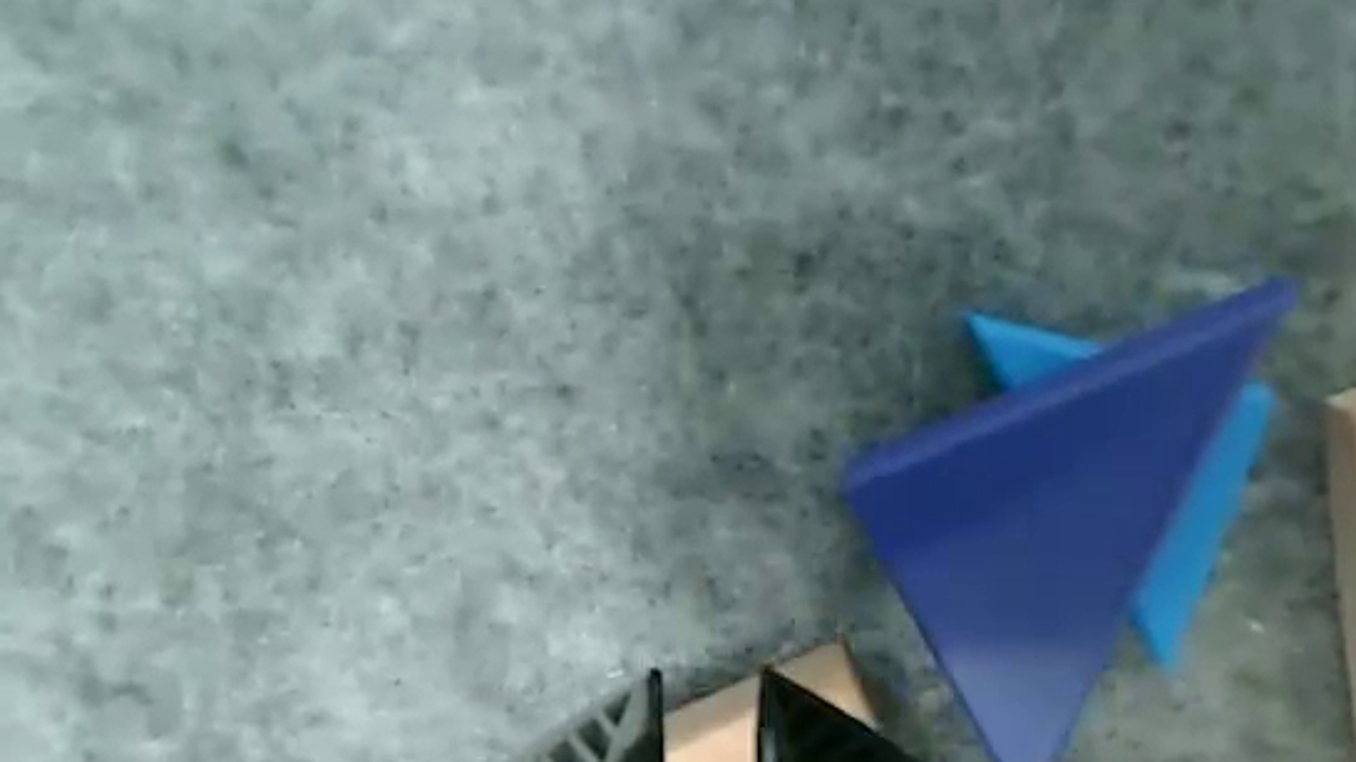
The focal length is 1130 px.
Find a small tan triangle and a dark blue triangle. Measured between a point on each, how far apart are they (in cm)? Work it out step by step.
Small tan triangle: pixel (716, 760), depth ≈ 13.4 cm
Dark blue triangle: pixel (1056, 519), depth ≈ 11.5 cm
Offset in the image plane ≈ 4.5 cm
Depth offset = 13.4 - 11.5 = 1.9 cm
Total distance = √(offset in the image plane² + depth offset²) = √(4.5² + 1.9²) = 4.9 cm
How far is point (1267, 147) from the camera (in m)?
0.123
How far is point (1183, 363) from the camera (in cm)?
10.7
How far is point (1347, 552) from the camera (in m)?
0.134
